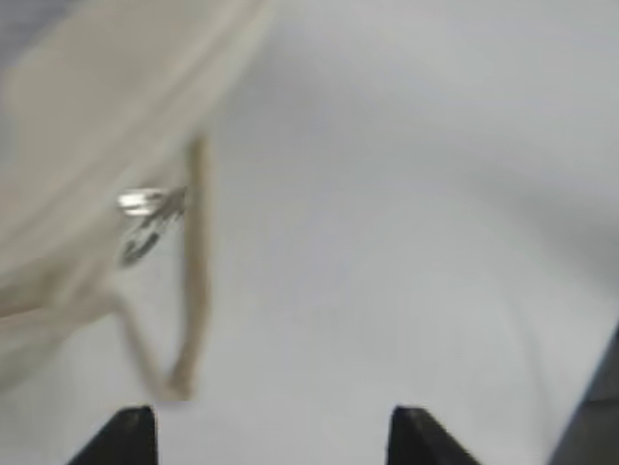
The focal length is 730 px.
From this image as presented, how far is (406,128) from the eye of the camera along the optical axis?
1.211 feet

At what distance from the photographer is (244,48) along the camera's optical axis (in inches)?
7.31

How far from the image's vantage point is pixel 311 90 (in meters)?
0.36

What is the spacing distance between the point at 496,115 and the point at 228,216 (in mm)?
161

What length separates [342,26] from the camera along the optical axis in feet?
1.25

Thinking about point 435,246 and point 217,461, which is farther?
point 435,246

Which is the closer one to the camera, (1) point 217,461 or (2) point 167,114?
(2) point 167,114

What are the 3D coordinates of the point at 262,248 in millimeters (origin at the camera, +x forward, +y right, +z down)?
(317, -20, 7)

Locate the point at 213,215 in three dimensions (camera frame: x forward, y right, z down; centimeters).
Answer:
(31.5, -4.2, -0.7)

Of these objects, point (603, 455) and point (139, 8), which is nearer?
point (139, 8)

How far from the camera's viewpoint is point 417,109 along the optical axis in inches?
14.80

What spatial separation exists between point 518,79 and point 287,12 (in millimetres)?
131

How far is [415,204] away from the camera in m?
0.35

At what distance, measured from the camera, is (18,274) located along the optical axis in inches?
5.86

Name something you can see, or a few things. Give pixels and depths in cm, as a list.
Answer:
- strap (189,298): 29.6 cm

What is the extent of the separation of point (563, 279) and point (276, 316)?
0.15 metres

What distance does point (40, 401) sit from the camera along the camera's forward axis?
0.853 ft

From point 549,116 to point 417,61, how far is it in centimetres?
7.8
